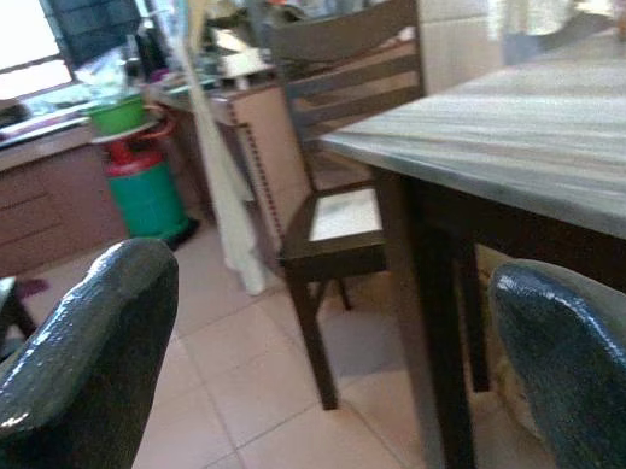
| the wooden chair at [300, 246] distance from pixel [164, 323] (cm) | 86.4 |
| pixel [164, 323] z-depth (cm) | 9.3 |
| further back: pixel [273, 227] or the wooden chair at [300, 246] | pixel [273, 227] |
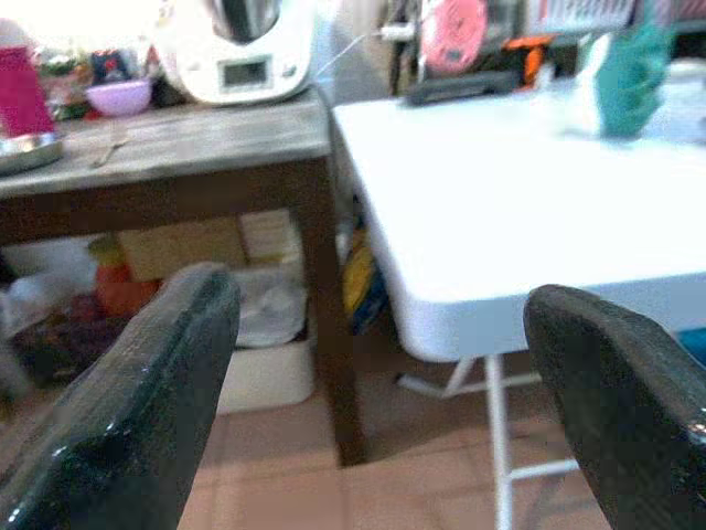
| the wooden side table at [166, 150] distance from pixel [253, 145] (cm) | 13.6 |
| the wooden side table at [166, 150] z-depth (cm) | 65.9 |
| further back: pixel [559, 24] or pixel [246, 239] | pixel [246, 239] |
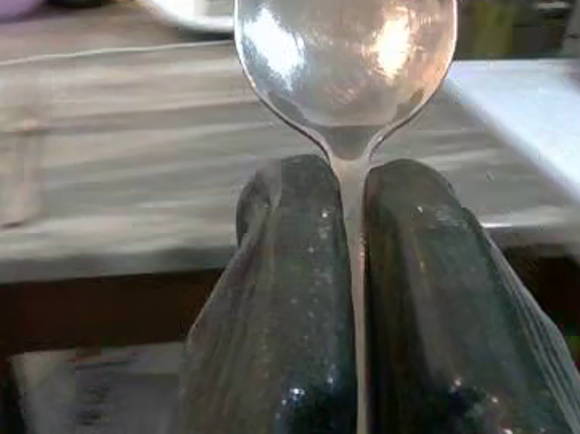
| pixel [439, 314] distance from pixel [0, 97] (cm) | 56.5 |
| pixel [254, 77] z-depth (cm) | 11.9 |
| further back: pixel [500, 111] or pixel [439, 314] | pixel [500, 111] |
